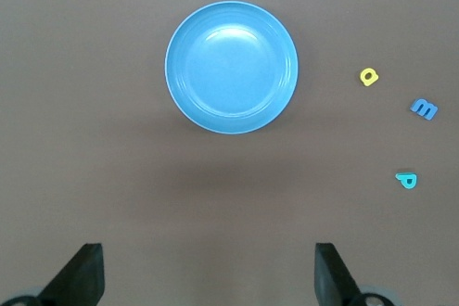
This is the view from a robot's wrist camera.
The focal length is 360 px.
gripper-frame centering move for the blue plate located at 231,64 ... 0.7cm to the right, 10.6cm up
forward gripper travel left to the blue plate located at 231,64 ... 39.8cm
